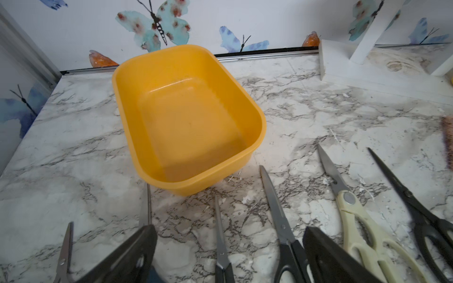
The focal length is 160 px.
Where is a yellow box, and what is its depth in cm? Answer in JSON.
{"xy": [191, 127], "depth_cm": 27.8}
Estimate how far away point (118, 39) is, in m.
0.353
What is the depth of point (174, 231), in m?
0.194
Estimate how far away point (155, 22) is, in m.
0.345
